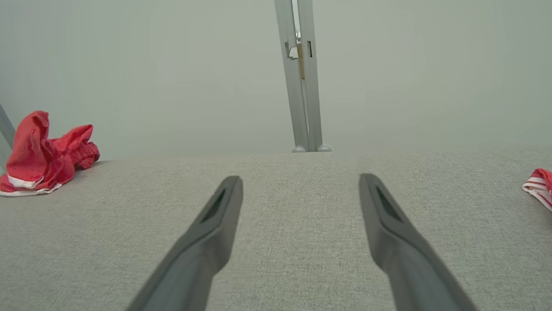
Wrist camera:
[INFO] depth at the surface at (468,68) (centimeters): 60.8
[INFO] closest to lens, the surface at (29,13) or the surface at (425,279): surface at (425,279)
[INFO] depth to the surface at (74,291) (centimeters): 27.0
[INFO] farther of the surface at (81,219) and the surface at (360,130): surface at (360,130)
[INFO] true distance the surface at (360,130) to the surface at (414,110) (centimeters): 13.2
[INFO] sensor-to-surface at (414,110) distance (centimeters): 67.5
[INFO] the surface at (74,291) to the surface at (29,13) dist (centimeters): 85.9
